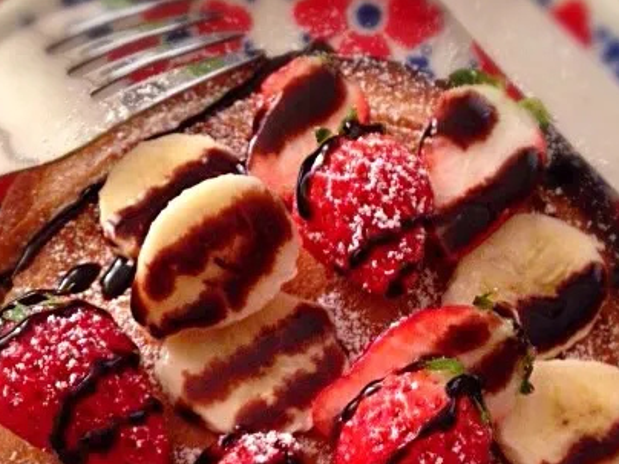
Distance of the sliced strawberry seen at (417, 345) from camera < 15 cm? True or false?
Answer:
false
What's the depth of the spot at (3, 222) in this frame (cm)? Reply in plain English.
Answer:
I'd estimate 34.3 cm.
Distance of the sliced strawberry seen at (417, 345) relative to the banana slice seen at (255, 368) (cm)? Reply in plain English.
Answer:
It comes to 3.4 cm.
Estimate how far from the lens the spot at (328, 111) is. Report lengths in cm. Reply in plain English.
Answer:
It's about 32.9 cm away.
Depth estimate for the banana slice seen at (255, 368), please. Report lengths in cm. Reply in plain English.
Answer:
That's 31.5 cm.
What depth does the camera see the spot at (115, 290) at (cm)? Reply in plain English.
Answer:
Maybe 32.8 cm.
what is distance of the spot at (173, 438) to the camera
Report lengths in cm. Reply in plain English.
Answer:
Maybe 31.8 cm.
